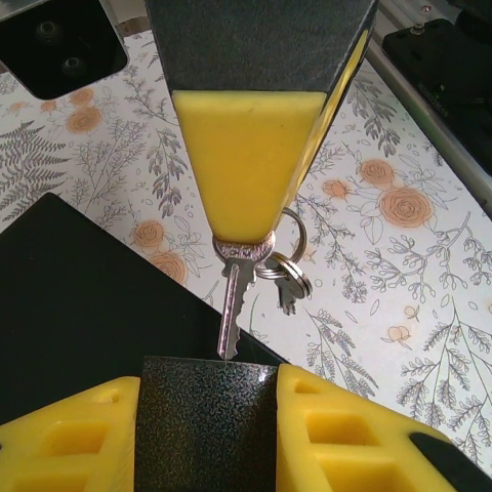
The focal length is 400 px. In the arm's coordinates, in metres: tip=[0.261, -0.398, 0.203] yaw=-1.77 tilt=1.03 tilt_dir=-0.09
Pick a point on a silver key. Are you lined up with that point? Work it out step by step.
Silver key: pixel (240, 258)
Going straight down, the gripper lands at: (202, 392)
Gap right in the picture ≈ 0.012 m
Gap up in the picture ≈ 0.032 m
Picture right, in the arm's axes = (cos(yaw), sin(yaw)) = (cos(-1.77), sin(-1.77)) = (-0.198, -0.980)
Picture up, in the arm's axes = (-sin(yaw), cos(yaw)) = (0.980, -0.198)
Move = gap right · picture right + gap up · picture up = 0.012 · (-0.198, -0.980) + 0.032 · (0.980, -0.198) = (0.029, -0.018) m
New position = tip + move = (0.261, -0.398) + (0.029, -0.018) = (0.290, -0.416) m
Distance to move = √(0.029² + (-0.018)²) = 0.034 m
Lined up (within 0.02 m)? 0.034 ≥ 0.02, so no
